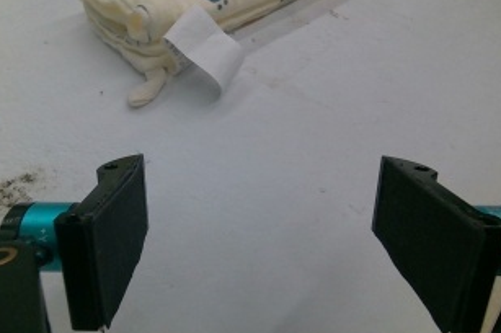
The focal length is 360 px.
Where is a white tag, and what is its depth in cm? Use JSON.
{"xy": [199, 43], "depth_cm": 18.7}
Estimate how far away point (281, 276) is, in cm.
14.2
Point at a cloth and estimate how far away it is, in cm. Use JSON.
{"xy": [136, 2], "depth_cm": 18.8}
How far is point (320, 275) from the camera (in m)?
0.14
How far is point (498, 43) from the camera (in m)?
0.26
